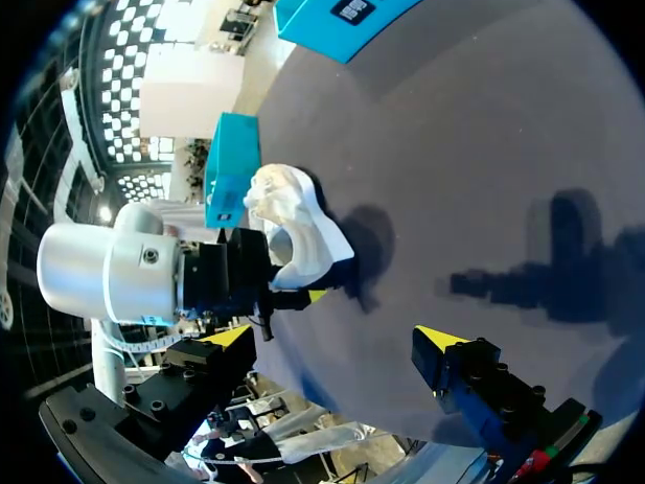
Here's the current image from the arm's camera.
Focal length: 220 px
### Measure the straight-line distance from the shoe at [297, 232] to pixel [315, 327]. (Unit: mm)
221mm

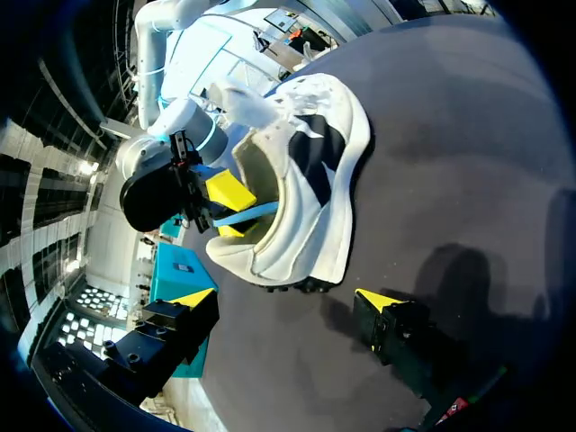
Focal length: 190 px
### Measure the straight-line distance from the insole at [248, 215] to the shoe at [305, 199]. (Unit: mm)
48mm

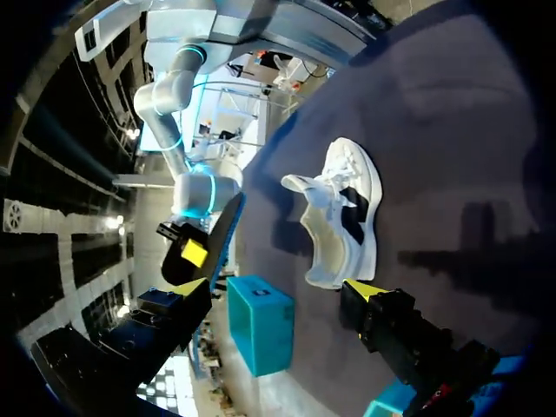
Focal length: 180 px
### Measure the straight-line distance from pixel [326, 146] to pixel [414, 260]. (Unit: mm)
343mm

